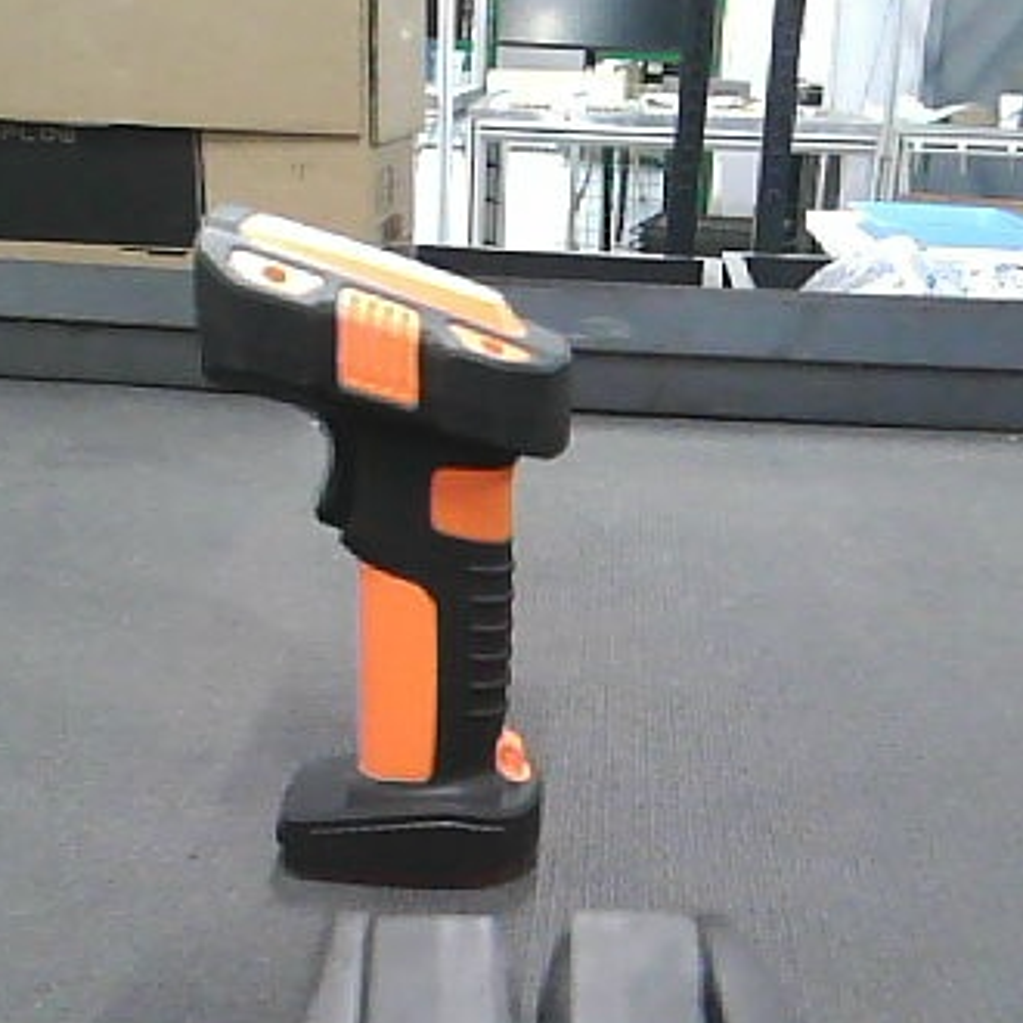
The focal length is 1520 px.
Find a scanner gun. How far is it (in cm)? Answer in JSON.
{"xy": [401, 553], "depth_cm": 42.2}
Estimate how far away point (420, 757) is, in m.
0.44
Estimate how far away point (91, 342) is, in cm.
101.5
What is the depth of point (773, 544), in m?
0.75
